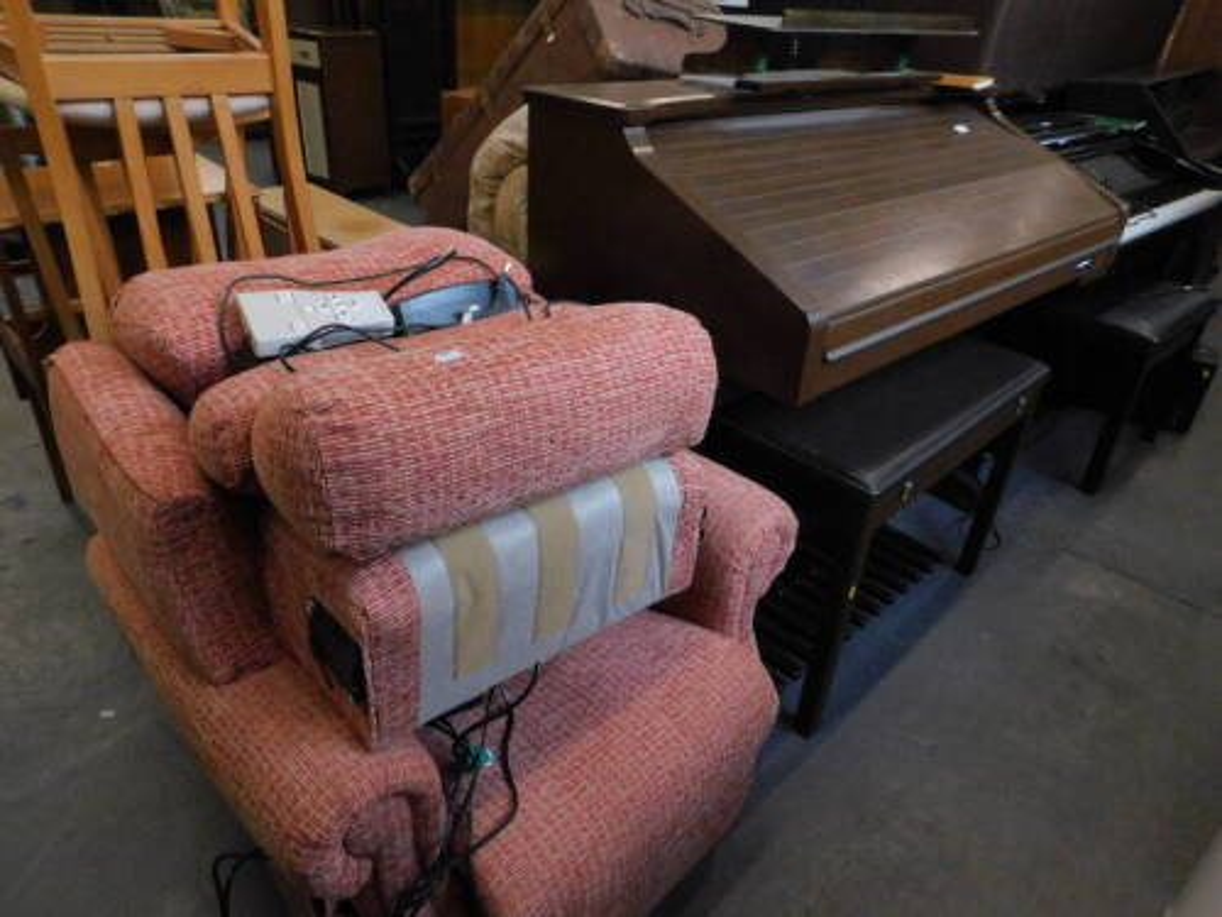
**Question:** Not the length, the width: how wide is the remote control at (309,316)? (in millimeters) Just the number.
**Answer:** 77

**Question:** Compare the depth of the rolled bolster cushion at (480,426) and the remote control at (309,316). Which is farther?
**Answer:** remote control

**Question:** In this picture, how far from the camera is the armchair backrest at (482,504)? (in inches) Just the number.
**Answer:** 42.6

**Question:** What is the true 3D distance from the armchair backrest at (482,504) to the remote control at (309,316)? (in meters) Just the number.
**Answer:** 0.443

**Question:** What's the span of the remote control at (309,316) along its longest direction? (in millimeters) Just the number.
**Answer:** 192

